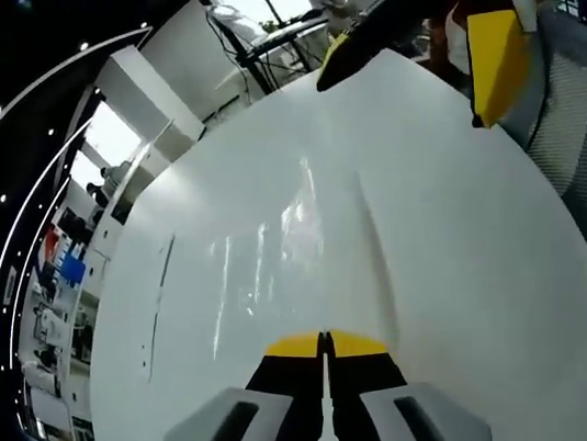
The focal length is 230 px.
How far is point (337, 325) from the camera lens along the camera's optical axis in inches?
7.19

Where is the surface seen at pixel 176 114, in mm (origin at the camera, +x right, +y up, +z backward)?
(-2256, 1961, -3633)

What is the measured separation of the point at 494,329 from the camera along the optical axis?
106 millimetres

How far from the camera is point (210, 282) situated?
307mm

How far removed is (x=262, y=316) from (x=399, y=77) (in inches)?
17.63

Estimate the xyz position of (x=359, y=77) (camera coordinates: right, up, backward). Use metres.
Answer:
(0.132, 0.308, -0.413)

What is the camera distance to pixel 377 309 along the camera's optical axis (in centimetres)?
17.1

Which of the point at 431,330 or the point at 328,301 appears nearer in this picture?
the point at 431,330

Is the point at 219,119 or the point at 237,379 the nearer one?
the point at 237,379

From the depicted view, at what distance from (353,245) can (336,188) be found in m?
0.083

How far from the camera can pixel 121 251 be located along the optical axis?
0.733m

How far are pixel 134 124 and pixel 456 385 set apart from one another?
199.05 inches

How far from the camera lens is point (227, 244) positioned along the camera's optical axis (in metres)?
0.329

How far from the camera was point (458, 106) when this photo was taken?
0.754ft

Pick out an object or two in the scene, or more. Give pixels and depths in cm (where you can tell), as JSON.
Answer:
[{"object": "white table", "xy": [489, 289], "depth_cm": 12.4}, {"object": "clear resealable bag", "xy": [292, 234]}]

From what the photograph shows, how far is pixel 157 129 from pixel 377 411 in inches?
186.53

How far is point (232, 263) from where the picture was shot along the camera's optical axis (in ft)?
0.986

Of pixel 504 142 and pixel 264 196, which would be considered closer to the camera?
pixel 504 142
